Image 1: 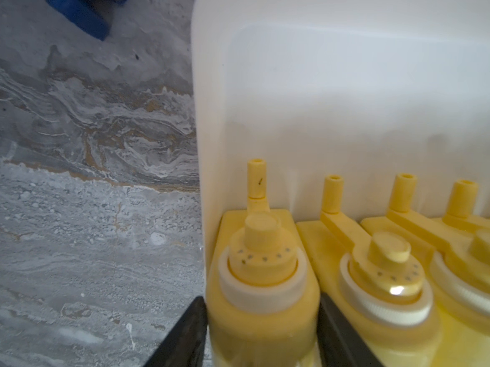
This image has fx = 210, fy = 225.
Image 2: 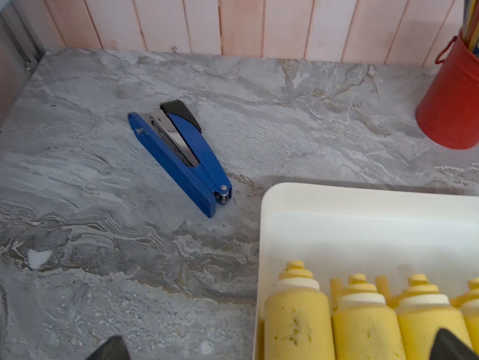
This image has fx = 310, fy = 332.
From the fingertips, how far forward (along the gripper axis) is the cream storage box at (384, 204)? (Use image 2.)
21.1 centimetres more.
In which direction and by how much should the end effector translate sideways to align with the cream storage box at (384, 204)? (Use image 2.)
Something like 11.0 centimetres right.
